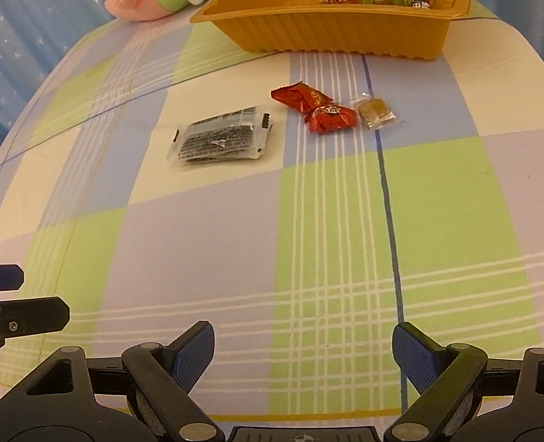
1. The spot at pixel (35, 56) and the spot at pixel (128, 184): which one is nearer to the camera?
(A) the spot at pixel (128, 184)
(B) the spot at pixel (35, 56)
A
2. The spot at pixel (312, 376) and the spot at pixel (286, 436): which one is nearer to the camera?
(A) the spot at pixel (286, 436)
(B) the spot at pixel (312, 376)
A
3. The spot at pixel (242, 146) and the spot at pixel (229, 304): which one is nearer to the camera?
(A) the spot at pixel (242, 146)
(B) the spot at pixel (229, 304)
B
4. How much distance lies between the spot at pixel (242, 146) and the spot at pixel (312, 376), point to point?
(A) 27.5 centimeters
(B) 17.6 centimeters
B
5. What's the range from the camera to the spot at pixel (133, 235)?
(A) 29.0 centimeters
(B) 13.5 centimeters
A
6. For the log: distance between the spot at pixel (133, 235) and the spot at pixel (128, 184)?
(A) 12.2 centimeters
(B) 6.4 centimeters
B
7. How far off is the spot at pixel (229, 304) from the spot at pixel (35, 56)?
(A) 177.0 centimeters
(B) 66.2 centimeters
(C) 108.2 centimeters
C
